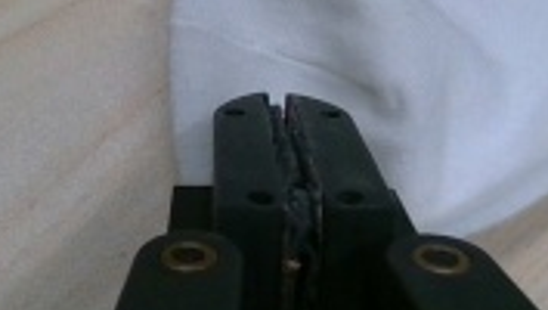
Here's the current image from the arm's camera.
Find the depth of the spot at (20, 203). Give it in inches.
The z-distance from the camera to the spot at (20, 203) is 4.3 in.

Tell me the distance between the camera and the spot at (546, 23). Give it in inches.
The spot at (546, 23) has a depth from the camera of 5.3 in.

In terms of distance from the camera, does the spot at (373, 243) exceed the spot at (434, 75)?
no

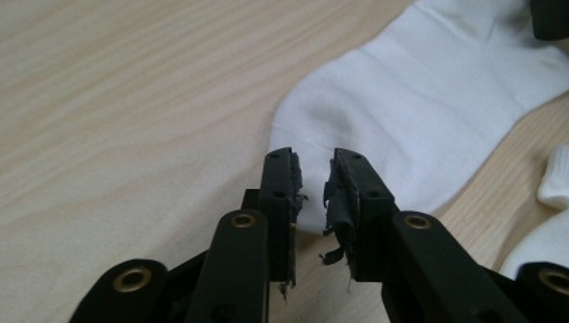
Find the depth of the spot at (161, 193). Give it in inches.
The z-distance from the camera to the spot at (161, 193) is 4.6 in.

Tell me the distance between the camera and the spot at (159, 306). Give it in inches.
The spot at (159, 306) has a depth from the camera of 2.1 in.

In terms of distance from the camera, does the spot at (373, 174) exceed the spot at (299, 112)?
no

